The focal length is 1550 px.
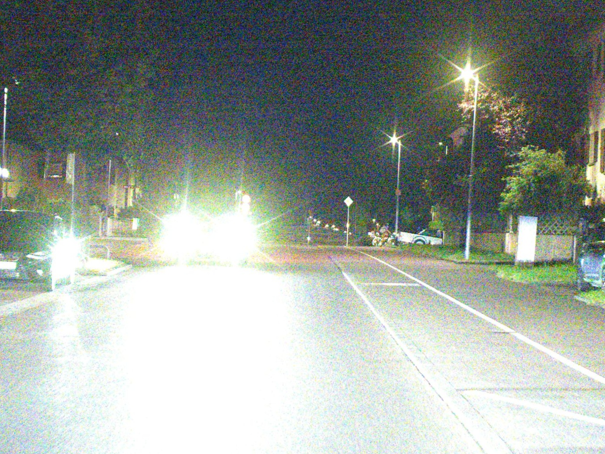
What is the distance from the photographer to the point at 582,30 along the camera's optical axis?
62433mm

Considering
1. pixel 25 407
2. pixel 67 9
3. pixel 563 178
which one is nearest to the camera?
pixel 25 407

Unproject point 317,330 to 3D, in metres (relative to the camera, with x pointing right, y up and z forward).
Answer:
(0.20, -1.35, 20.41)

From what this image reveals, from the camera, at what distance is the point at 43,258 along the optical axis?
28.1 metres

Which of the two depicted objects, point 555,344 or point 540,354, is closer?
point 540,354

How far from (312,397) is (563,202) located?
37670 mm

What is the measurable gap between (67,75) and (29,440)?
99.8 ft

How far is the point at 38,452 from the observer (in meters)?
9.92

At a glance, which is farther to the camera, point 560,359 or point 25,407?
point 560,359

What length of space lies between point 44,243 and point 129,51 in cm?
1157

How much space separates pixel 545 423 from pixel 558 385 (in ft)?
8.83

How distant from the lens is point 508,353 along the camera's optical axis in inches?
672

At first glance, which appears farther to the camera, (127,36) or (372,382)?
(127,36)

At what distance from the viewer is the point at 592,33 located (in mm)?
52440

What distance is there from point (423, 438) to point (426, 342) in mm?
7817

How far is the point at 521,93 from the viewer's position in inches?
2066

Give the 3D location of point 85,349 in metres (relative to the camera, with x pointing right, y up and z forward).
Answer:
(-2.35, -1.32, 16.89)

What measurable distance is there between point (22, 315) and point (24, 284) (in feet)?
24.4

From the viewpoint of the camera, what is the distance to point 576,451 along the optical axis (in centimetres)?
989

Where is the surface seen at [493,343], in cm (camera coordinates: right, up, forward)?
(226, -137, 1834)

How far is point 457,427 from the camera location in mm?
11209

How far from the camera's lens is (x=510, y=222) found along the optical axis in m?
59.8

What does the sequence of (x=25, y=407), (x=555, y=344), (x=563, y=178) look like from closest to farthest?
(x=25, y=407)
(x=555, y=344)
(x=563, y=178)
